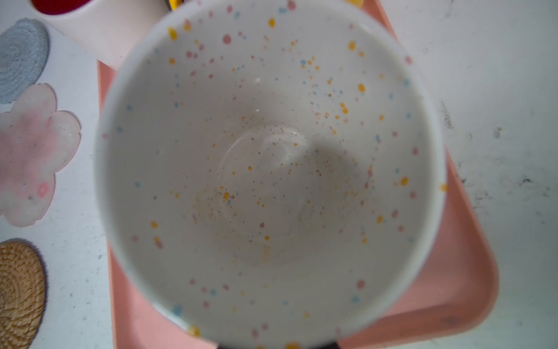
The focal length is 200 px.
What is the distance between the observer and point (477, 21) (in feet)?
0.508

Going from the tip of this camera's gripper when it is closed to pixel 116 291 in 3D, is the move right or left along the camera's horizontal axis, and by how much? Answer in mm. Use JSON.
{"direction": "left", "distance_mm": 132}

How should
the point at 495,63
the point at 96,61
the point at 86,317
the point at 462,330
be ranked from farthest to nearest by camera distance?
1. the point at 96,61
2. the point at 86,317
3. the point at 495,63
4. the point at 462,330

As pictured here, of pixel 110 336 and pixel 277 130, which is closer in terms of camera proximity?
pixel 277 130

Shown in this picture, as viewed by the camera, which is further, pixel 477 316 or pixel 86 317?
pixel 86 317

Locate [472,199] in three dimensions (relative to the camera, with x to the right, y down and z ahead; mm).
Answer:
(134, 18, 135)

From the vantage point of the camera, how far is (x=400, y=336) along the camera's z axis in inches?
4.70

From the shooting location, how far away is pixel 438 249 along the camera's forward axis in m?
0.132

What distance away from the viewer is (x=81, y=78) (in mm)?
226

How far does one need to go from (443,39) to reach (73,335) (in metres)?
0.393

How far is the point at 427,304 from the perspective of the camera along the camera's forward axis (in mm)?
128

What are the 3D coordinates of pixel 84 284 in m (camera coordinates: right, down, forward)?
(-0.179, 0.098, 0.180)

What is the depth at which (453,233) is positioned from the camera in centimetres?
13.1

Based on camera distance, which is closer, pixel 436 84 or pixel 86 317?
pixel 436 84

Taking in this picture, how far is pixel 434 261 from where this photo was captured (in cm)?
13.1

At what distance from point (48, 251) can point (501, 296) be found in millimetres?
375

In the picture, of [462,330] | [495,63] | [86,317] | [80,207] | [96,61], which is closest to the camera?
[462,330]

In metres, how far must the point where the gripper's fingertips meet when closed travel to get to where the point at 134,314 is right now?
0.151

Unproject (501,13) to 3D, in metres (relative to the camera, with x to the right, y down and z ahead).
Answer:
(0.174, -0.115, 0.152)

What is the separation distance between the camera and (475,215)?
122 mm

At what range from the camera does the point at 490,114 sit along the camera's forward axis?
142 millimetres

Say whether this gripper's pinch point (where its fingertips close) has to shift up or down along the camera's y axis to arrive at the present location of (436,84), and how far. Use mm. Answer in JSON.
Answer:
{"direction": "up", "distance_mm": 114}

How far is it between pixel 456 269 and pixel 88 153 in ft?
1.094

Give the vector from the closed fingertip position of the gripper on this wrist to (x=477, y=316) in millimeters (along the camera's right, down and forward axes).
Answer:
(117, 29, 20)

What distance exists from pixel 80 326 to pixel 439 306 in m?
0.287

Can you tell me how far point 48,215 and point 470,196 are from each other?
37.6cm

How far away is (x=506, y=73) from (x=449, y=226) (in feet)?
0.380
